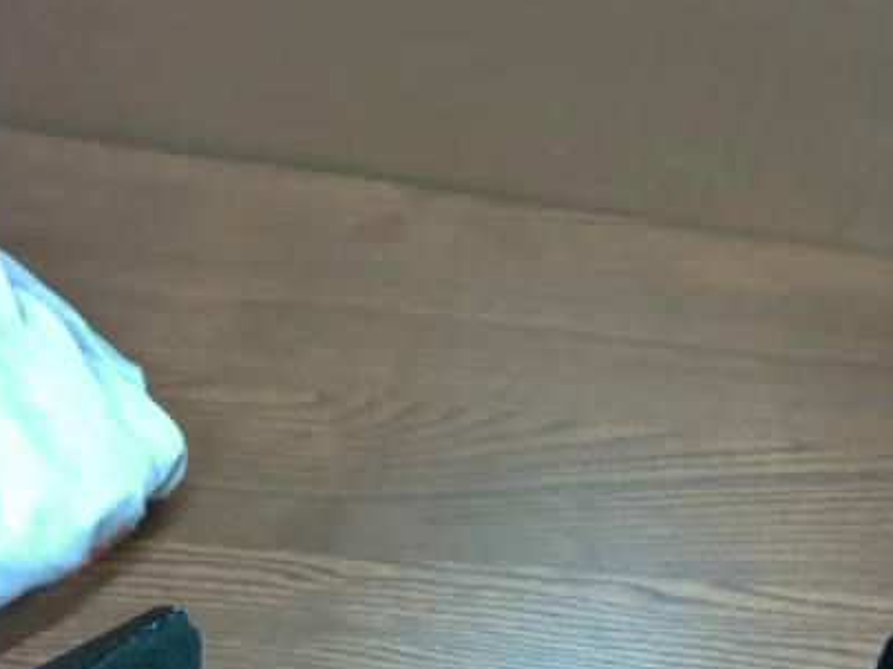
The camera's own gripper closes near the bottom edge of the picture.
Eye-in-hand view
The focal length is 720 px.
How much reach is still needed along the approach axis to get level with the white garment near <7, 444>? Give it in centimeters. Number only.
21.9
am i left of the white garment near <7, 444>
no
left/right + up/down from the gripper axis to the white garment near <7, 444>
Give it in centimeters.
25.3 to the left and 9.7 down
